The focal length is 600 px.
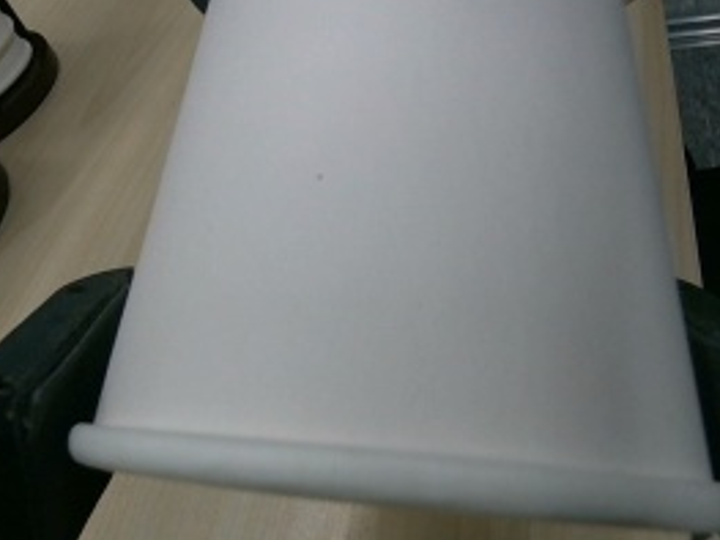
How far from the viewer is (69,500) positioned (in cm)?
7.1

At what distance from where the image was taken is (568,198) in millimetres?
62

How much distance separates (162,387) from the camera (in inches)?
2.40

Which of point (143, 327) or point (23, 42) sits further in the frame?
point (23, 42)

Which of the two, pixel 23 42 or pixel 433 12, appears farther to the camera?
pixel 23 42

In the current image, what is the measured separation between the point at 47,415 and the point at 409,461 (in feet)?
0.134

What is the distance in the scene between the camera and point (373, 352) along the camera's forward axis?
56 millimetres

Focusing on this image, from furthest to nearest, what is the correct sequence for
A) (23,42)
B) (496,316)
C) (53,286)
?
(23,42)
(53,286)
(496,316)

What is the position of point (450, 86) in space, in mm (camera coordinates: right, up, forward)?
(9, 19, 61)

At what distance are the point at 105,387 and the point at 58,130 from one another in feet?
0.866

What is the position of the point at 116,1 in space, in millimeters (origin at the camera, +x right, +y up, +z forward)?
(-151, 166, 353)

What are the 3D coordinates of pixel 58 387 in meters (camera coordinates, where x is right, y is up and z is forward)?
(-0.035, -0.014, 0.066)

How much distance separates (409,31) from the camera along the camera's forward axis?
6.1cm

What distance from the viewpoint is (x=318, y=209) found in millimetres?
60

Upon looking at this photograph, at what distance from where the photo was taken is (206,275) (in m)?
0.063

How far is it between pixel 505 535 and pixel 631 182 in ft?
0.333

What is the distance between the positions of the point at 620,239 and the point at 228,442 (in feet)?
0.145

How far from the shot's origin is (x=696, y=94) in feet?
3.445

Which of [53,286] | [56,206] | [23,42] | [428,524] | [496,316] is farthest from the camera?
[23,42]

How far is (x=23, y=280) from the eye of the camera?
0.229m

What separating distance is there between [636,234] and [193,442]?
0.050 metres

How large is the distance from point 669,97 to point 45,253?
24.1 cm
